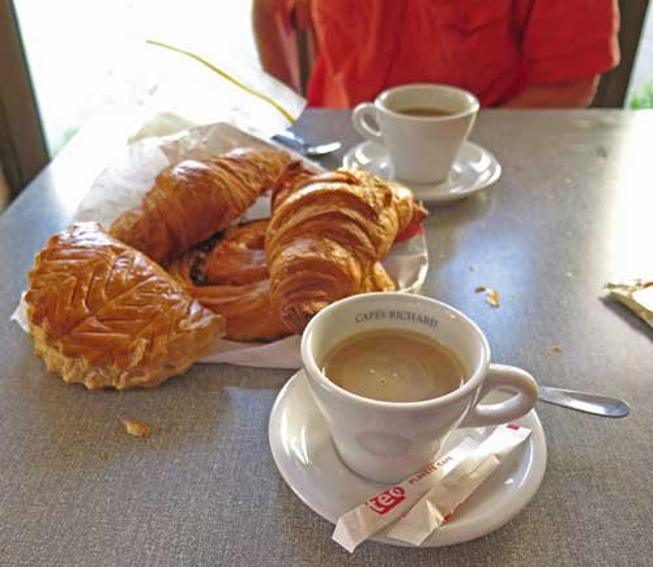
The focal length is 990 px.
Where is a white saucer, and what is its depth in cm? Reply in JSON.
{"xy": [351, 489], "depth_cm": 51.5}
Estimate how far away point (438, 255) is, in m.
0.744
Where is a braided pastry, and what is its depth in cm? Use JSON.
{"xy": [111, 314], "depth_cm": 59.3}
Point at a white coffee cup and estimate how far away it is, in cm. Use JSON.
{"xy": [414, 421], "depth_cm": 48.2}
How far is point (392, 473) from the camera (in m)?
0.516
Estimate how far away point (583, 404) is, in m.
0.585
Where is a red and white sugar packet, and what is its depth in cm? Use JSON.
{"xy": [427, 485], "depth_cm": 51.3}
